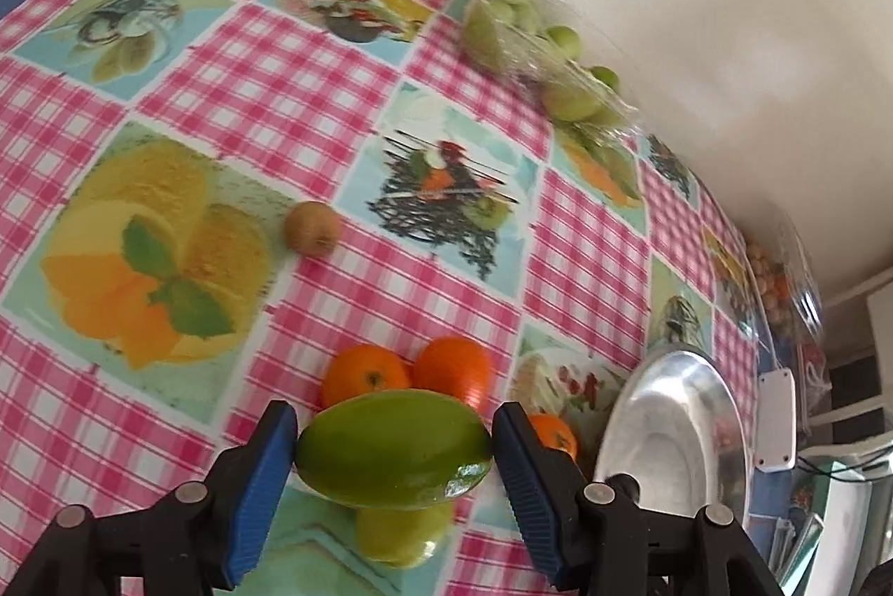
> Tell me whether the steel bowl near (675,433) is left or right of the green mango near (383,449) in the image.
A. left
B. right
B
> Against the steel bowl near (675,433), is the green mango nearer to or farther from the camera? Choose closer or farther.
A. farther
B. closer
B
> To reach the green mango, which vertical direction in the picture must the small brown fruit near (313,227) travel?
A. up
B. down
B
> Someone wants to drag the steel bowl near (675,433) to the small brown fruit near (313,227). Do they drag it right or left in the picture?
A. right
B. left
B
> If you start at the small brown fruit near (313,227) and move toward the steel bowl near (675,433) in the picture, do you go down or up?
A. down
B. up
A
